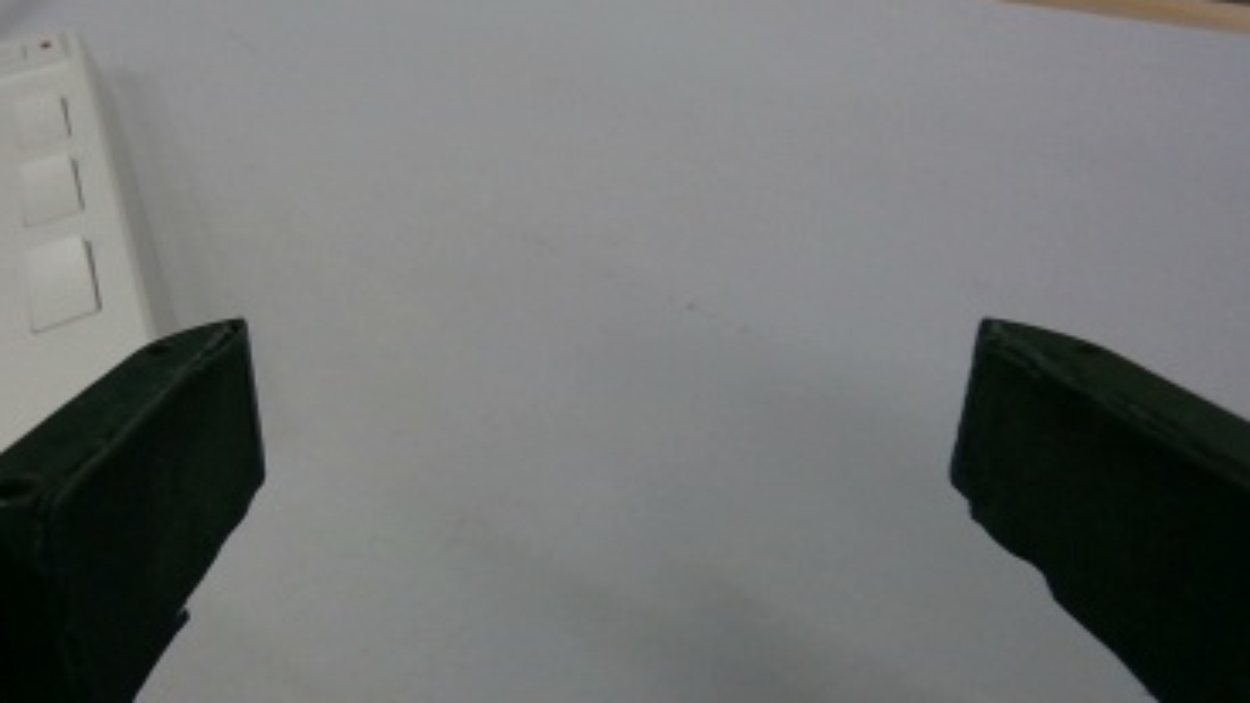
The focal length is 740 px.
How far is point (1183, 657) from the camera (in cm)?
6.4
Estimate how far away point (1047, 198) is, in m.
0.21
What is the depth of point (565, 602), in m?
0.13
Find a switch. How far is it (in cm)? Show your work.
Position in the image: (56, 263)
Edge pixels: (28, 289), (94, 275)
Apparent span = sqrt((94 - 28)**2 + (289 - 275)**2) = 67 px
True span ~ 1.5 cm
Distance from the camera = focal length * true span / apparent span = 740 * 1.5 / 67 = 16.6 cm
